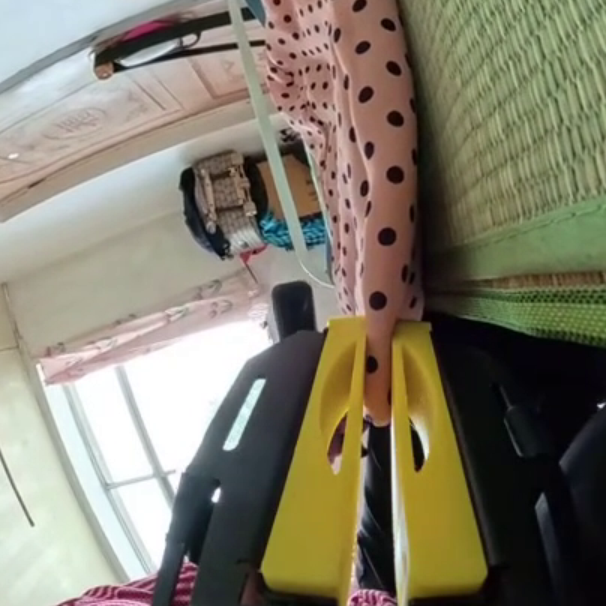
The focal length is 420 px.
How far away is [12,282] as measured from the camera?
3227 millimetres

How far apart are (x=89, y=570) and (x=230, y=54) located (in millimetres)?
3903

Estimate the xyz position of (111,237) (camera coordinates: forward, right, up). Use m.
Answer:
(3.164, -1.514, 0.523)

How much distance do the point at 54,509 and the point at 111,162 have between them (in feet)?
9.062

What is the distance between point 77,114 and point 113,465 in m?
3.062

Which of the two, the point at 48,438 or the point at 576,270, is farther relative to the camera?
the point at 48,438

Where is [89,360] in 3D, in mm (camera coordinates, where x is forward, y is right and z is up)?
(3188, -1743, -433)

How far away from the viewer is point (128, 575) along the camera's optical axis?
3307mm

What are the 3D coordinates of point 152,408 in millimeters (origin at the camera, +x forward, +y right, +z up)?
(3447, -1313, -877)

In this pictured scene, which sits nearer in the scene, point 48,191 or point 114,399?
point 48,191

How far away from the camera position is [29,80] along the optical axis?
1.209 meters

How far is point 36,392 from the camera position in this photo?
325.9 cm

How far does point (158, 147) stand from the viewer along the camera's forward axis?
6.914ft

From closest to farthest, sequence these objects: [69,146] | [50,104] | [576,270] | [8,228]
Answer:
[576,270], [50,104], [69,146], [8,228]

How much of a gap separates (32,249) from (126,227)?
2.454 ft

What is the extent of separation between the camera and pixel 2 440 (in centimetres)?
270.7

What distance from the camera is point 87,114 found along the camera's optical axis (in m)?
1.641

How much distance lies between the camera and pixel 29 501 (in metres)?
2.716

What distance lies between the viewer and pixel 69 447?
3335mm

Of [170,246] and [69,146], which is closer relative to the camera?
[69,146]

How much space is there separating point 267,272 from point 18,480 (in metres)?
2.538

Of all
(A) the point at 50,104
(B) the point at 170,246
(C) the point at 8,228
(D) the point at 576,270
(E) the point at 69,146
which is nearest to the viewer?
(D) the point at 576,270

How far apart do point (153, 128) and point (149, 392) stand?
7.264 feet
